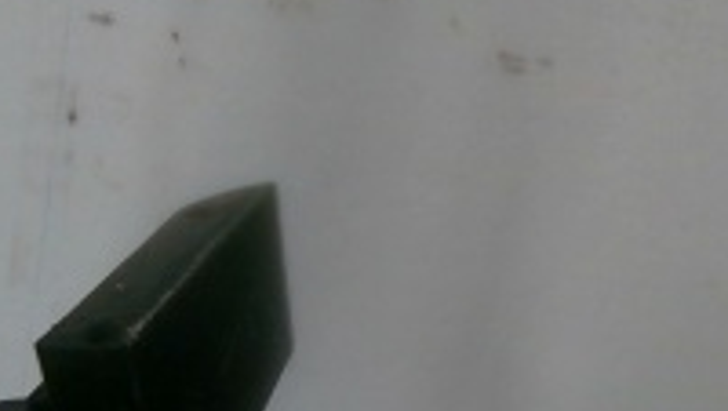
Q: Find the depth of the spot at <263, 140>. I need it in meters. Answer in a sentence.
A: Along the camera's viewing axis, the spot at <263, 140> is 0.25 m out.
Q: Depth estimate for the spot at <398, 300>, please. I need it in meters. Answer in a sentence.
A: The distance from the camera to the spot at <398, 300> is 0.25 m.
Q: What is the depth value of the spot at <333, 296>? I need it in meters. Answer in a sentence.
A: From the lens, the spot at <333, 296> is about 0.25 m away.
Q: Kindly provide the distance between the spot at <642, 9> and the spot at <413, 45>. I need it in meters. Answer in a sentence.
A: Going straight from the spot at <642, 9> to the spot at <413, 45> covers 0.07 m.
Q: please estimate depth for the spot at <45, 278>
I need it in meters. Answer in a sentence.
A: The spot at <45, 278> lies at roughly 0.27 m from the camera.
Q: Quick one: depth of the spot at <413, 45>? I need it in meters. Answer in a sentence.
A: The distance between the lens and the spot at <413, 45> is 0.24 m.
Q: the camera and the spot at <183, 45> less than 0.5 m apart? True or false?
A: true
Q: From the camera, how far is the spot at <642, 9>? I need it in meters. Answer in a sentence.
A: The spot at <642, 9> lies at roughly 0.22 m from the camera.
